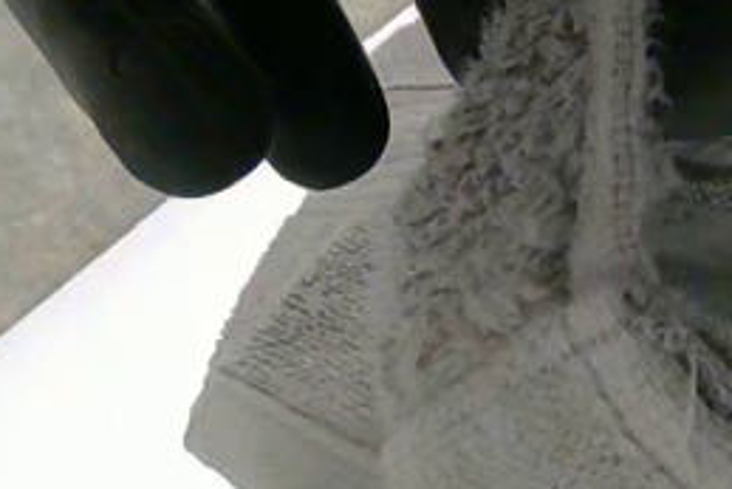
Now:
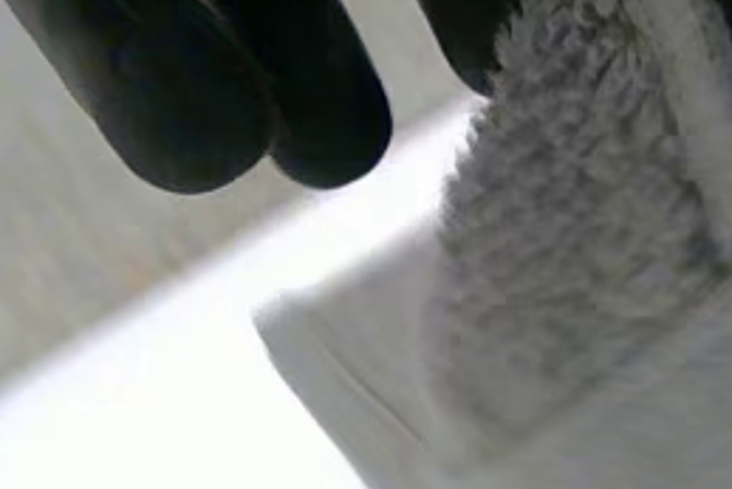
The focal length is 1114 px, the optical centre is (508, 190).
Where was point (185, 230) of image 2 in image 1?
[101, 214]
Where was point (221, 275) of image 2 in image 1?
[139, 253]
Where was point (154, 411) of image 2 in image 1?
[72, 390]
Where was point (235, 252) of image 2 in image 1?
[153, 230]
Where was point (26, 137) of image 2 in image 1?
out of view
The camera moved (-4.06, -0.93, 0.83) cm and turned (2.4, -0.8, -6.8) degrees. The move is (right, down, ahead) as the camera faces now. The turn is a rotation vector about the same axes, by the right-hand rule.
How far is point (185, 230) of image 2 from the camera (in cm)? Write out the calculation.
Same point in image 1: (101, 214)
Lens distortion: small
Corrected for the turn = (101, 214) rotated by (-2.4, 0.8, 6.8) degrees = (115, 213)
Parallax in x = 115 - 185 = -70 px
Pixels from centre = 115 - 508 = -393 px
Depth = (focal length * move right - pixels from centre * move ahead) / parallax = (1114 * (-4.06) - (-393) * 0.83) / (-70) = (-4522.84 - (-326.19)) / (-70) = -4196.65 / (-70) = 60.0 cm
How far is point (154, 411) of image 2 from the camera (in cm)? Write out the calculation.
Same point in image 1: (72, 390)
Lens distortion: small
Corrected for the turn = (72, 390) rotated by (-2.4, 0.8, 6.8) degrees = (63, 385)
Parallax in x = 63 - 154 = -91 px
Pixels from centre = 63 - 508 = -445 px
Depth = (focal length * move right - pixels from centre * move ahead) / parallax = (1114 * (-4.06) - (-445) * 0.83) / (-91) = (-4522.84 - (-369.35)) / (-91) = -4153.49 / (-91) = 45.6 cm
